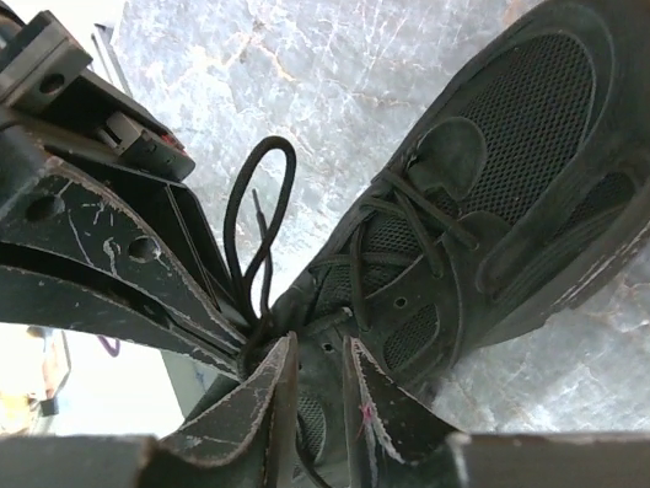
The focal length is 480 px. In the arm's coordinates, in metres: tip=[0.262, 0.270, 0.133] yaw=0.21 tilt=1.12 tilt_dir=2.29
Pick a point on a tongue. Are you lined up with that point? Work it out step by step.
Tongue: pixel (445, 169)
Spot straight below the gripper: (397, 340)
Error right in the image ≈ 0.019 m
Error up in the image ≈ 0.060 m
Image right, in the arm's axes = (cos(yaw), sin(yaw)) = (cos(0.21), sin(0.21)) = (0.978, 0.208)
Image up, in the arm's axes = (-sin(yaw), cos(yaw)) = (-0.208, 0.978)
Move = error right × image right + error up × image up = 0.019 × (0.978, 0.208) + 0.060 × (-0.208, 0.978) = (0.006, 0.063) m
Goal = tip + move = (0.262, 0.270) + (0.006, 0.063) = (0.268, 0.333) m
Distance to move = √(0.006² + 0.063²) = 0.063 m
Lined up (within 0.02 m)? 0.063 ≥ 0.02, so no
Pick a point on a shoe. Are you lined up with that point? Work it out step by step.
Shoe: pixel (532, 178)
Spot straight below the gripper: (397, 340)
Error right in the image ≈ 0.045 m
Error up in the image ≈ 0.054 m
Image right, in the arm's axes = (cos(yaw), sin(yaw)) = (cos(0.21), sin(0.21)) = (0.978, 0.208)
Image up, in the arm's axes = (-sin(yaw), cos(yaw)) = (-0.208, 0.978)
Move = error right × image right + error up × image up = 0.045 × (0.978, 0.208) + 0.054 × (-0.208, 0.978) = (0.033, 0.062) m
Goal = tip + move = (0.262, 0.270) + (0.033, 0.062) = (0.295, 0.332) m
Distance to move = √(0.033² + 0.062²) = 0.070 m
Lined up (within 0.02 m)? 0.070 ≥ 0.02, so no
